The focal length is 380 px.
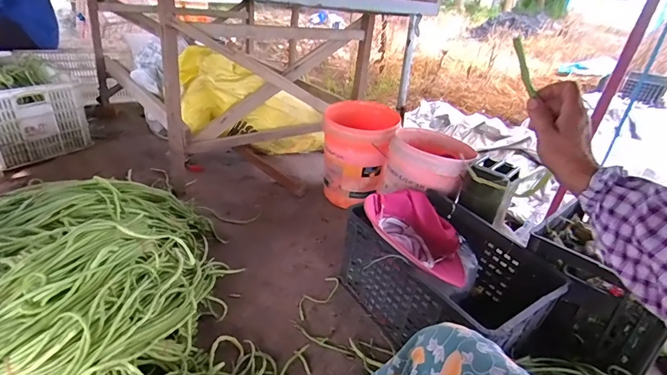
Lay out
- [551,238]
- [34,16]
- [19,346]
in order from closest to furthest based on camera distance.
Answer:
[19,346], [551,238], [34,16]

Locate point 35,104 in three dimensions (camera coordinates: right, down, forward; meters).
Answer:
(-1.221, -0.341, 1.542)

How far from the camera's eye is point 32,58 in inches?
75.24

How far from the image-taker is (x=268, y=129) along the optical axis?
1.82 meters

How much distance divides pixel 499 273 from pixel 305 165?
1071 mm

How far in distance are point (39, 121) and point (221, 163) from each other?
0.76 metres

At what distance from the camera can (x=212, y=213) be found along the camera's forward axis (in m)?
1.43

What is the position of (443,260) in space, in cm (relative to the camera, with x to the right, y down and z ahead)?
(31.5, 21.1, 108.0)

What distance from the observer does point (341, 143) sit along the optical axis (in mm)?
1512

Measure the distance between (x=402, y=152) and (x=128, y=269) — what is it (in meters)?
0.91

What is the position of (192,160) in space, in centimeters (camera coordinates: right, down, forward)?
(-71.8, -13.7, 191.3)

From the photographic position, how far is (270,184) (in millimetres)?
1676

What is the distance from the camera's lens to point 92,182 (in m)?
1.10

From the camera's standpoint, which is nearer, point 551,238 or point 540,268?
point 540,268

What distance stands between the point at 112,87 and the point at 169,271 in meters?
1.83

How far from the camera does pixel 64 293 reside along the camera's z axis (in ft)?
2.28

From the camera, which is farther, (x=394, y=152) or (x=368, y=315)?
(x=394, y=152)

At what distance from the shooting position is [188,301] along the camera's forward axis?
0.87 metres

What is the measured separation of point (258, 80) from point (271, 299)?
95.8cm

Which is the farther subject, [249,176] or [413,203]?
[249,176]

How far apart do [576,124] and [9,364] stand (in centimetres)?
91.5

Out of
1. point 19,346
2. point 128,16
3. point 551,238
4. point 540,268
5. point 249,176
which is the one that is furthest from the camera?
point 128,16

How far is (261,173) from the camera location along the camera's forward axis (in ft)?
5.60
